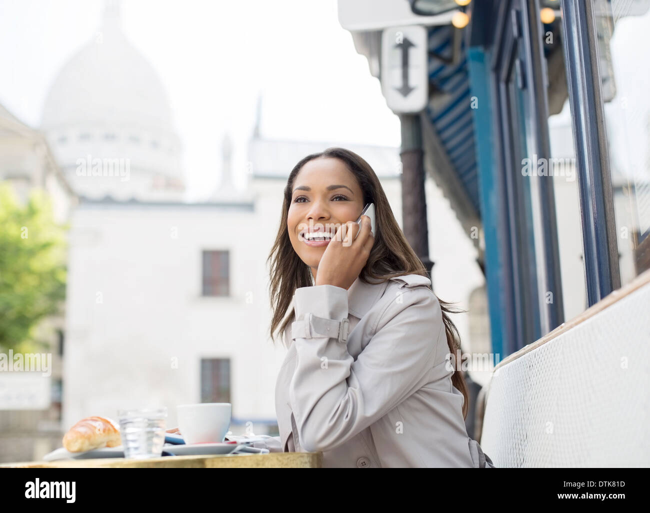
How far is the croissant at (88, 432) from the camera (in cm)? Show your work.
Opposite edges: (62, 441), (119, 432)
Physical span ~ 10.7 cm
Apparent span = sqrt((119 - 62)**2 + (441 - 432)**2) = 58 px
Focal length ~ 700 px
Depth = focal length * physical span / apparent span = 700 * 10.7 / 58 = 129.1 cm
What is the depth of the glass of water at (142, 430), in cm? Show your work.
Opposite edges: (143, 410), (143, 458)
Physical span ~ 8.4 cm
Apparent span = 458 - 410 = 48 px
Depth = focal length * physical span / apparent span = 700 * 8.4 / 48 = 122.5 cm
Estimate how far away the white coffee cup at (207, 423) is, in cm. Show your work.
Opposite edges: (177, 420), (230, 420)
Physical span ~ 10.4 cm
Apparent span = 230 - 177 = 53 px
Depth = focal length * physical span / apparent span = 700 * 10.4 / 53 = 137.4 cm
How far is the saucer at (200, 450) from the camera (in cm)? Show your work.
Opposite edges: (162, 451), (238, 448)
Physical span ~ 13.2 cm
Apparent span = sqrt((238 - 162)**2 + (451 - 448)**2) = 76 px
Depth = focal length * physical span / apparent span = 700 * 13.2 / 76 = 121.6 cm
